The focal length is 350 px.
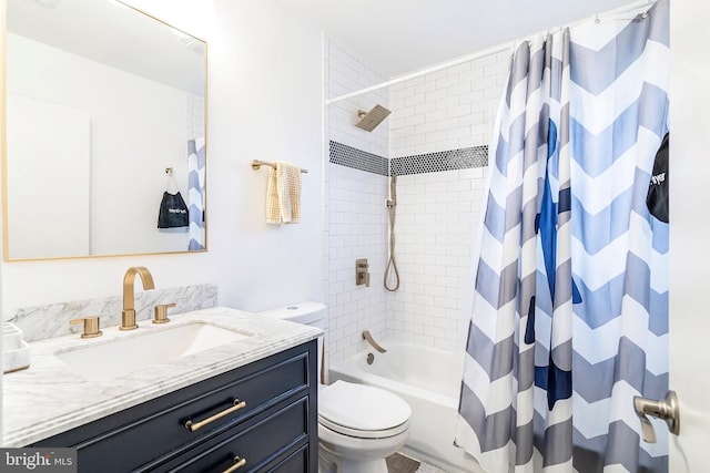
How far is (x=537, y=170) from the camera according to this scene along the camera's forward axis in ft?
5.08

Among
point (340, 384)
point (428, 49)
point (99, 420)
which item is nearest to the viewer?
point (99, 420)

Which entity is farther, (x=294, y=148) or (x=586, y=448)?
(x=294, y=148)

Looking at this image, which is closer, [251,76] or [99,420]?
[99,420]

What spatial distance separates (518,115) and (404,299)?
5.79 feet

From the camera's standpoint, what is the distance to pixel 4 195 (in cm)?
111

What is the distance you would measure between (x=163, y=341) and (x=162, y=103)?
98 centimetres

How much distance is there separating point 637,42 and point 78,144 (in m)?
2.19

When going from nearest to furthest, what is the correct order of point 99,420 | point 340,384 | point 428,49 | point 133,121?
point 99,420
point 133,121
point 340,384
point 428,49

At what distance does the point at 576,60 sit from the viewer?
1522 mm

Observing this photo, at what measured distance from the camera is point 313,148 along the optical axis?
2225 mm

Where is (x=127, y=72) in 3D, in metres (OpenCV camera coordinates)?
(-0.90, -0.65, 1.37)

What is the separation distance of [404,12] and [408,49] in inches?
18.0

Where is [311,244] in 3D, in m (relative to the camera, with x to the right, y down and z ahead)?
(-0.28, 0.05, 2.21)

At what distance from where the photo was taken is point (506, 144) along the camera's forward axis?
66.1 inches

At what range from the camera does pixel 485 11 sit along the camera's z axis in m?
2.04

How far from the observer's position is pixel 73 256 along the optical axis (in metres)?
1.22

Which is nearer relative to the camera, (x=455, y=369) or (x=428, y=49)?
(x=455, y=369)

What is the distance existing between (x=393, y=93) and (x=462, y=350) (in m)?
2.18

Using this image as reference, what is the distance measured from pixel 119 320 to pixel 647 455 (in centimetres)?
213

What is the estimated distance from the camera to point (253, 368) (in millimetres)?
1042

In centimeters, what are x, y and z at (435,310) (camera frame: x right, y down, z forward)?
(65, 60, 279)

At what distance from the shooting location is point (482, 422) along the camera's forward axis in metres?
1.64
